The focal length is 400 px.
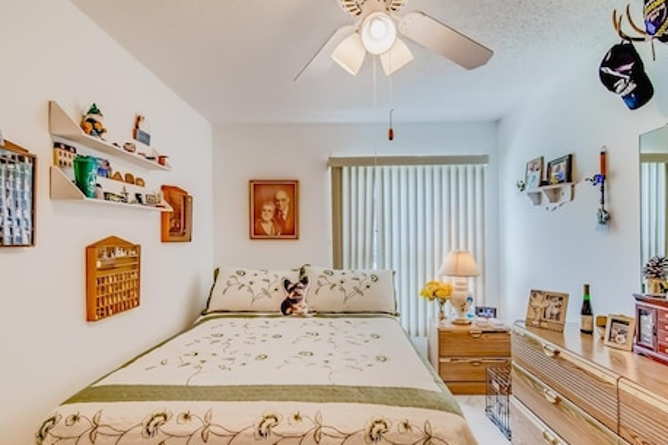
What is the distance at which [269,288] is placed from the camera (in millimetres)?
3146

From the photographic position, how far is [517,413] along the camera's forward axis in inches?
87.5

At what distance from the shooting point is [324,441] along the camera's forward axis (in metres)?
1.24

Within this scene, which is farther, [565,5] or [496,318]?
[496,318]

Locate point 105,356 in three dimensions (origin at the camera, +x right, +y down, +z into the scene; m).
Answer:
(-1.21, 0.71, 1.99)

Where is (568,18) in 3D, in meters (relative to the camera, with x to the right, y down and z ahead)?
(1.14, -0.99, 2.10)

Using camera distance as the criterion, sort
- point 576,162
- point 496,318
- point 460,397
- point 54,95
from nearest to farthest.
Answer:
point 54,95 < point 576,162 < point 460,397 < point 496,318

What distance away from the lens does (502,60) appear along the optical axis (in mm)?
2587

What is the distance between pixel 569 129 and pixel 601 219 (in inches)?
27.5

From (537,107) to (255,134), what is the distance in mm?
2383

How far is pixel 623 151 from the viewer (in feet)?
7.10

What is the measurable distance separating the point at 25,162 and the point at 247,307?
186cm

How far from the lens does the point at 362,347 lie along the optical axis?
6.75 feet

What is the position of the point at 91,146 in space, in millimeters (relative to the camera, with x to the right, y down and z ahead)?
(-1212, -371, 1969)

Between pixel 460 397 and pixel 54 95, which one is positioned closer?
pixel 54 95

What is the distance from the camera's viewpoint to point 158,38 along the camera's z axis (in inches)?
87.5

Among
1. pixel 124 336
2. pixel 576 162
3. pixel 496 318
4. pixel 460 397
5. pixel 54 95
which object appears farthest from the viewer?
pixel 496 318

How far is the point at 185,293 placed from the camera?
313cm

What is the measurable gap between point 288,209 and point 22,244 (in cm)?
247

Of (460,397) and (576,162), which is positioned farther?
(460,397)

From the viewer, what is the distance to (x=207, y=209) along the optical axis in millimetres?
3708

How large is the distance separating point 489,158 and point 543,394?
2.45 meters

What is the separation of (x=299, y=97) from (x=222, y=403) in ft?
7.88
